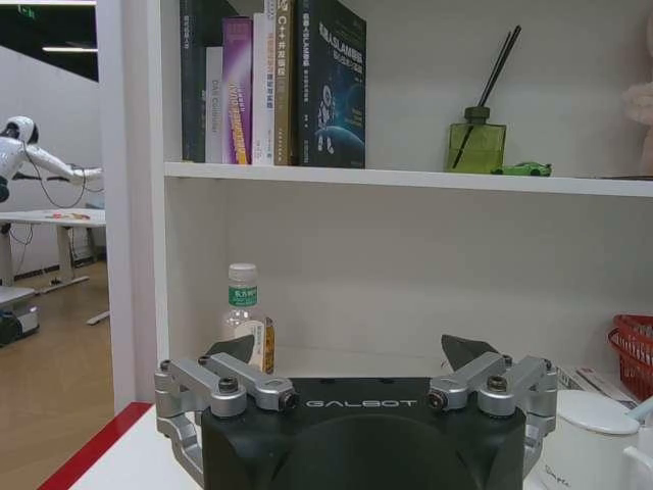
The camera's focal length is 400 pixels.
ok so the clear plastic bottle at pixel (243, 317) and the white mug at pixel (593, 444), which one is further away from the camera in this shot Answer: That's the clear plastic bottle.
